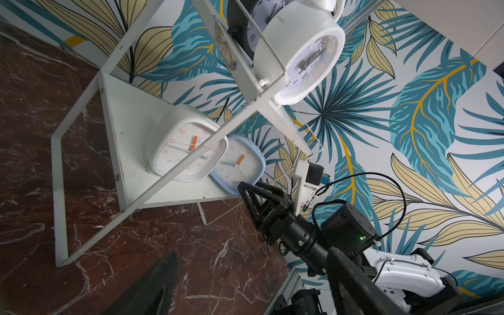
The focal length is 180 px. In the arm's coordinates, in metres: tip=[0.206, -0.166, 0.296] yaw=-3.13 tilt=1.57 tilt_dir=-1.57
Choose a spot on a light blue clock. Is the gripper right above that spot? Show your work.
Light blue clock: pixel (240, 166)
Where the gripper would land: below the picture
Error right in the picture ≈ 0.049 m
Error up in the picture ≈ 0.221 m
Picture right, in the arm's axes = (cos(yaw), sin(yaw)) = (cos(-3.13), sin(-3.13)) = (-1.000, -0.012)
Picture up, in the arm's axes = (-sin(yaw), cos(yaw)) = (0.012, -1.000)
Move = error right · picture right + error up · picture up = 0.049 · (-1.000, -0.012) + 0.221 · (0.012, -1.000) = (-0.046, -0.222) m
Target = tip + move = (0.206, -0.166) + (-0.046, -0.222) = (0.160, -0.388) m
Distance to move = √((-0.046)² + (-0.222)²) = 0.227 m
Lined up (within 0.02 m)? 0.227 ≥ 0.02, so no
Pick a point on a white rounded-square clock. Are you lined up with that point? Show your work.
White rounded-square clock: pixel (186, 127)
Where the gripper would land: below the picture
Error right in the picture ≈ -0.064 m
Error up in the picture ≈ 0.146 m
Picture right, in the arm's axes = (cos(yaw), sin(yaw)) = (cos(-3.13), sin(-3.13)) = (-1.000, -0.012)
Picture up, in the arm's axes = (-sin(yaw), cos(yaw)) = (0.012, -1.000)
Move = error right · picture right + error up · picture up = -0.064 · (-1.000, -0.012) + 0.146 · (0.012, -1.000) = (0.066, -0.145) m
Target = tip + move = (0.206, -0.166) + (0.066, -0.145) = (0.272, -0.311) m
Distance to move = √(0.066² + (-0.145)²) = 0.159 m
Lined up (within 0.02 m)? 0.159 ≥ 0.02, so no
